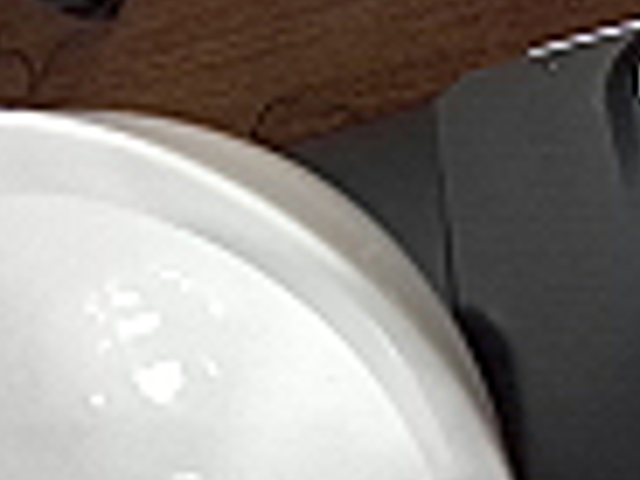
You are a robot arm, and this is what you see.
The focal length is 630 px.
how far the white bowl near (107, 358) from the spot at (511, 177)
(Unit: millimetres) About 353 mm.
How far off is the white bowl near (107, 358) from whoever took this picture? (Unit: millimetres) About 164 mm.
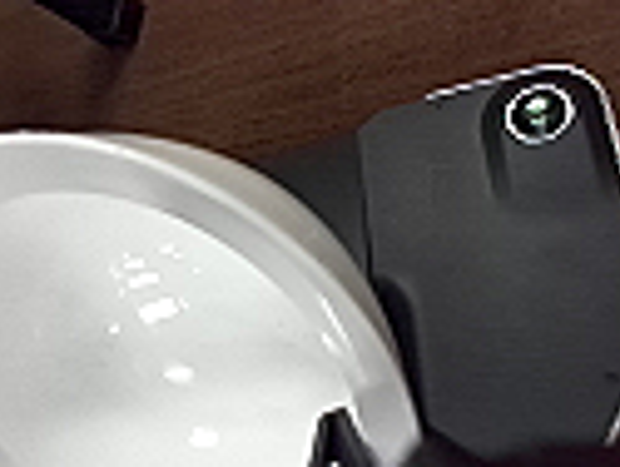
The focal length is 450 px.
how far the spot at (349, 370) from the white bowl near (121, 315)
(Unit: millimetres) About 91 mm.
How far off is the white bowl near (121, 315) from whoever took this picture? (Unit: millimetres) About 162 mm.
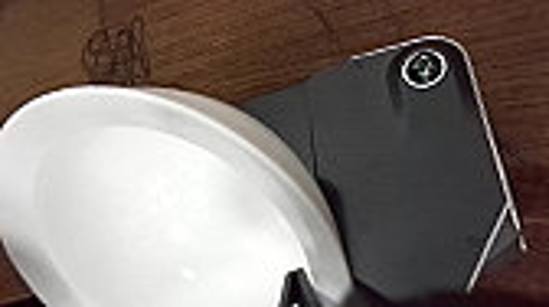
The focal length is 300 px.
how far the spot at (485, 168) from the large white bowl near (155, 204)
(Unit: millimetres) About 378 mm.
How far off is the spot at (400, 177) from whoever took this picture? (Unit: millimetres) About 401 mm.
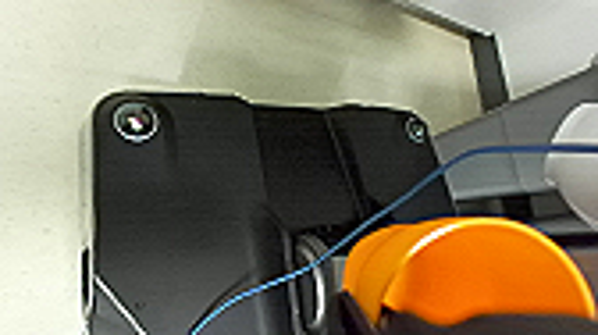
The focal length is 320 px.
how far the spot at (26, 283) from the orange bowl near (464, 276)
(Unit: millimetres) About 694 mm.
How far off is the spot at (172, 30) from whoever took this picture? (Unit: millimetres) About 804 mm.
